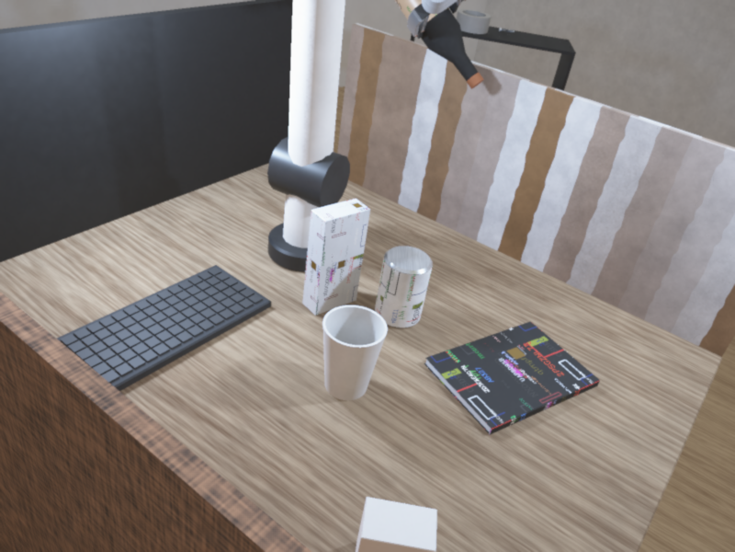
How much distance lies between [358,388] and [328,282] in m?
0.19

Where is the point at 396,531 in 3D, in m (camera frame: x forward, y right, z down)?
(0.606, 0.028, 0.245)

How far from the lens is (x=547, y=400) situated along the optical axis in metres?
0.88

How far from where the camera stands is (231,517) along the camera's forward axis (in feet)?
1.38

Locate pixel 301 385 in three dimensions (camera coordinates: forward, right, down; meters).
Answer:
(0.854, -0.089, 0.149)

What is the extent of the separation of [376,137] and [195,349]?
0.83 meters

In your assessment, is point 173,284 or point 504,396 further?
point 173,284

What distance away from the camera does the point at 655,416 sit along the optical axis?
898mm

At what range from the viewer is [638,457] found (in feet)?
2.72

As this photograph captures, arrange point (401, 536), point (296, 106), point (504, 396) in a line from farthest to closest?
1. point (296, 106)
2. point (504, 396)
3. point (401, 536)

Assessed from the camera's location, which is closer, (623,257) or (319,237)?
(319,237)

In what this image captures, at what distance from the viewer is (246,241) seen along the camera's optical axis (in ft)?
3.70

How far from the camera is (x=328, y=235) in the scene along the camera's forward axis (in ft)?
2.97

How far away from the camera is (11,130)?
908 mm

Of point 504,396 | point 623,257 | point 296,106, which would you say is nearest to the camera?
point 504,396

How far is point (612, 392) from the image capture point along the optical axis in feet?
3.04

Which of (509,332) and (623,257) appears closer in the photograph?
(509,332)

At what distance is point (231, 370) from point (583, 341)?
55.9 centimetres

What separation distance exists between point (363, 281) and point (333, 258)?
5.86 inches

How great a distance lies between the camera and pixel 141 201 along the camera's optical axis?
115.6 cm

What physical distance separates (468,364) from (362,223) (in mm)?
259

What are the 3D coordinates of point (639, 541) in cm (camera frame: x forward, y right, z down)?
(72.4, 31.3, 30.4)

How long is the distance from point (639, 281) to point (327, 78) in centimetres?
76.8
